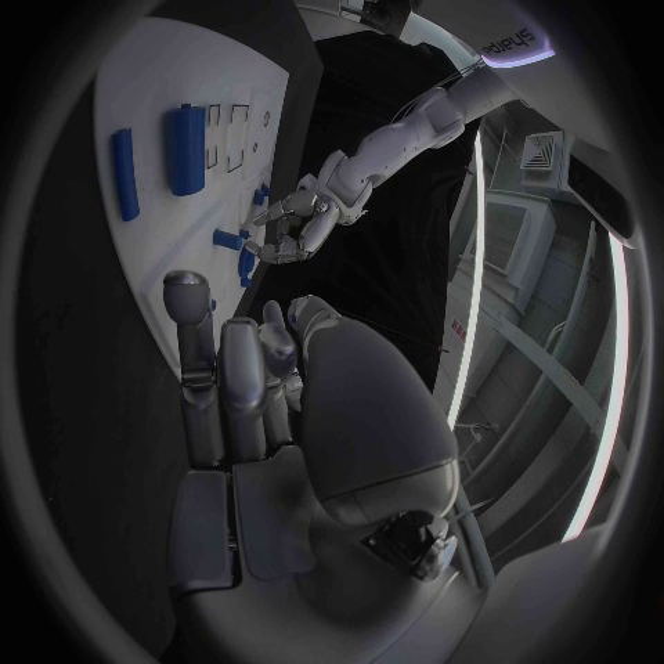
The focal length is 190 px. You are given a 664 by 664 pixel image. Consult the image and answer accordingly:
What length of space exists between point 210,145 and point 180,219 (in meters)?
0.068

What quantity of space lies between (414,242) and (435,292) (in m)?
0.288

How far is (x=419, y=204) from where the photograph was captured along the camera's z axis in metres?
1.015

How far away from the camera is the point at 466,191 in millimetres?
2439

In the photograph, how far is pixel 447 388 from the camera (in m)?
2.495

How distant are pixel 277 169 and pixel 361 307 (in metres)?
0.696

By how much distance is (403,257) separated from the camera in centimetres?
101.6

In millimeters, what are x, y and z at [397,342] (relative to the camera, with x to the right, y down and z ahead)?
(411, 47, 1039)

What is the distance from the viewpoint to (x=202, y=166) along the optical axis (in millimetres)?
111

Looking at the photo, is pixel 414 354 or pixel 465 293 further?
pixel 465 293

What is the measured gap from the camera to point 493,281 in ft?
6.296

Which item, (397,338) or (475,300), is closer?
(397,338)

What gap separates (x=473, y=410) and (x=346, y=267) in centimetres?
287.1

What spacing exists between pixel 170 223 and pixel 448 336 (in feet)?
10.874

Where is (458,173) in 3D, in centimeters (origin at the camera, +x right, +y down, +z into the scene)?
(101.6, -98.2, 102.6)

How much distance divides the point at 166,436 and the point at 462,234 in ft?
12.901

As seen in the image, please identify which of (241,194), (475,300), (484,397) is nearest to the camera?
(241,194)

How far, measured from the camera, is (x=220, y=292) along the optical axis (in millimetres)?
278

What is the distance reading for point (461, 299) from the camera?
2577mm

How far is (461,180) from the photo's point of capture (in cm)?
106.0

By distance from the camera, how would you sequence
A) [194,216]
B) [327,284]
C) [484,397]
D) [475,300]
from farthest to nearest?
[484,397], [475,300], [327,284], [194,216]

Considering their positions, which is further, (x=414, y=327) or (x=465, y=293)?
(x=465, y=293)

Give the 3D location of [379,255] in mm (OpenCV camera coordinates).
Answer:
(294, -344, 983)
